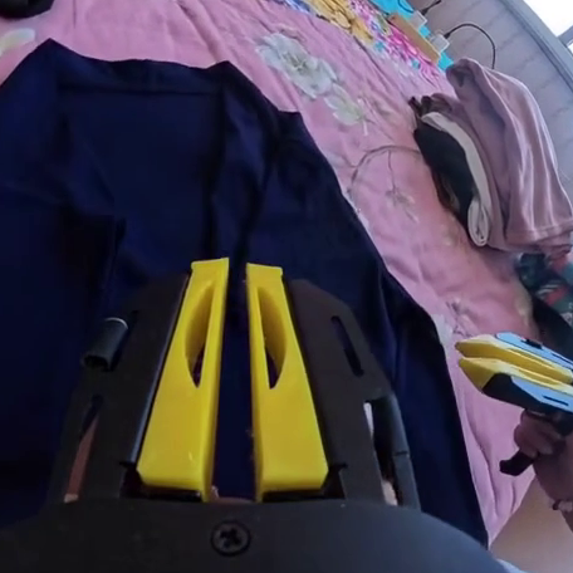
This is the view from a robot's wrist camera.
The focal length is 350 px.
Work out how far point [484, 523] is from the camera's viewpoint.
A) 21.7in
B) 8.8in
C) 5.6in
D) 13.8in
D)
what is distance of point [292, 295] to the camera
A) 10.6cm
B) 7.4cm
A)
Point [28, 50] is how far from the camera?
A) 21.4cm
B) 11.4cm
A)
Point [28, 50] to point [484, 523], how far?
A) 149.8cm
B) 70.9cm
B)
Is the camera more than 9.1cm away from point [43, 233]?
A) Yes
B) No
A)
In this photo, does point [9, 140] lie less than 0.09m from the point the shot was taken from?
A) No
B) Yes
A)
